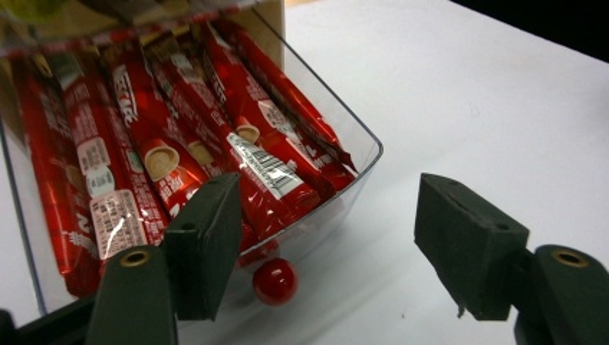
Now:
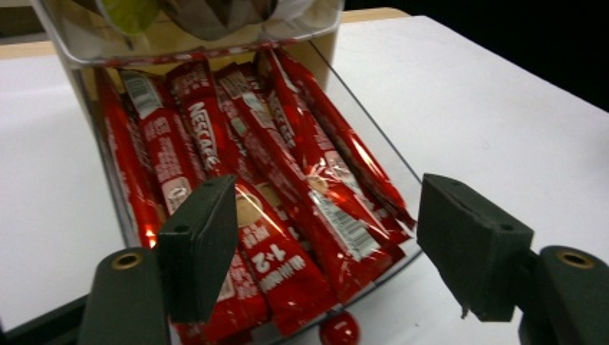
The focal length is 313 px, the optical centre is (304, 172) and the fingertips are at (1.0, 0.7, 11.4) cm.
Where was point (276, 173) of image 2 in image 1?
[201, 126]
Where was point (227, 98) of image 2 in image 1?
[156, 62]
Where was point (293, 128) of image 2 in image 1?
[223, 82]
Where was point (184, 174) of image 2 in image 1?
[100, 135]
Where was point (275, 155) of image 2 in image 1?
[199, 108]
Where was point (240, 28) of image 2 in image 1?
out of view
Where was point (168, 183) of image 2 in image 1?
[83, 145]
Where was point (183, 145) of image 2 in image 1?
[103, 109]
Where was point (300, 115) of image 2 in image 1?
[230, 69]
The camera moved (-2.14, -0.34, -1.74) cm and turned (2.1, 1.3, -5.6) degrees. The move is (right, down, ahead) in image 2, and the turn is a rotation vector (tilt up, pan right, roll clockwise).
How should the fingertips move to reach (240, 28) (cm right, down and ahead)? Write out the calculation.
Match in image 1: out of view, so can't triangulate
Depth by eye ~ 13.2 cm
Right of the camera = (x - centre x) * depth / focal length = (240 - 304) * 13.2 / 313 = -2.7 cm
Down from the camera = (y - centre y) * depth / focal length = (28 - 172) * 13.2 / 313 = -6.1 cm
Offset = (right, down, depth) - fingertips = (-2.7, -6.1, 13.2) - (1.0, 0.7, 11.4) = (-3.7, -6.8, 1.8) cm
Between the fingers? no
